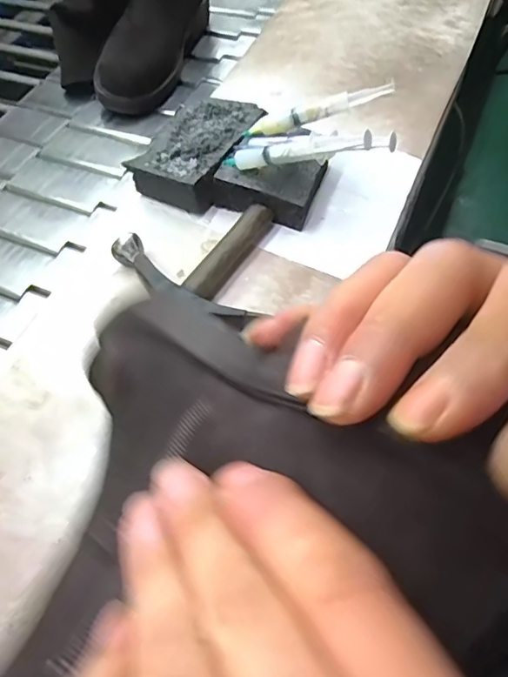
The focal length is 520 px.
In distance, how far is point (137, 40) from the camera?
0.640 metres

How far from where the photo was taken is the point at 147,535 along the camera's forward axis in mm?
150

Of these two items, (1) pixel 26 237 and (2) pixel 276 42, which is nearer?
(1) pixel 26 237

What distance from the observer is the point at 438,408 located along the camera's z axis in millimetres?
118

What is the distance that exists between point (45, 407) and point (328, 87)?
0.439m

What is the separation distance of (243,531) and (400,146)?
19.11 inches

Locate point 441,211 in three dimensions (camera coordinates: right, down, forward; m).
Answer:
(0.522, -0.352, 1.438)

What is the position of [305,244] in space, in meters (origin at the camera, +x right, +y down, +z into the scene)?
(0.046, -0.083, 0.455)

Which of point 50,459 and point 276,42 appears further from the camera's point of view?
point 276,42

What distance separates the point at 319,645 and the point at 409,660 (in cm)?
1.7

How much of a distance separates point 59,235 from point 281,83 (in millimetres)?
300

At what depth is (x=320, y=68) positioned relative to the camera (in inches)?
22.91

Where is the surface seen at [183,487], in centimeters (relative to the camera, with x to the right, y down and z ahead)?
(-2.1, 4.5, 15.4)

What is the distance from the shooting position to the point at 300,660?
9.9 cm

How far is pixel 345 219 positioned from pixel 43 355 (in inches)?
11.17

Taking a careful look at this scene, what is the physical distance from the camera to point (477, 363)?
0.388 ft

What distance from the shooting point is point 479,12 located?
2.143 feet

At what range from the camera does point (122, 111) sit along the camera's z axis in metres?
0.654

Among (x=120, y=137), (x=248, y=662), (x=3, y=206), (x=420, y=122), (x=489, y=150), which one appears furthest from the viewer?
(x=489, y=150)

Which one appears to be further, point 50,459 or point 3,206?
point 3,206

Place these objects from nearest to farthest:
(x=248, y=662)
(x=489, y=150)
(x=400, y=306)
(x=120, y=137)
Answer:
(x=248, y=662), (x=400, y=306), (x=120, y=137), (x=489, y=150)

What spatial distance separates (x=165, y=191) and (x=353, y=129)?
206mm

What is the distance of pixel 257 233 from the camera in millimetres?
447
